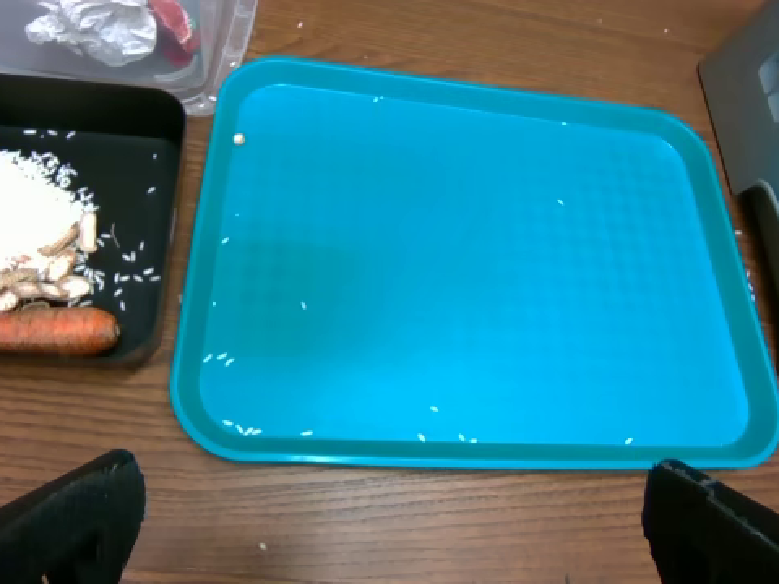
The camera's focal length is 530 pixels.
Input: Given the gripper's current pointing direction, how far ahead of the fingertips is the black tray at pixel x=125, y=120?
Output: About 307 mm along the axis.
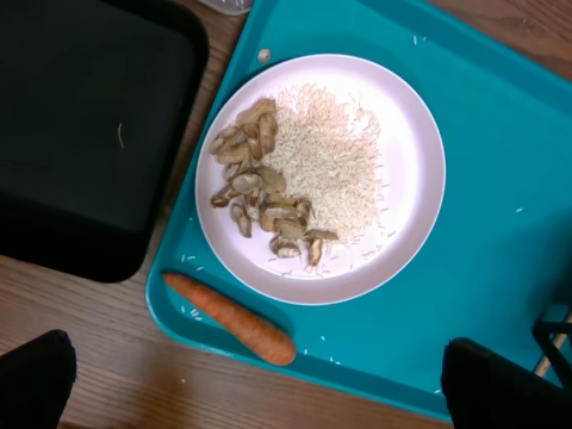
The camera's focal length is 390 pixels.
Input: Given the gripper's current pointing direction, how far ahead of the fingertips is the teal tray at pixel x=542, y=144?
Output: About 238 mm along the axis.
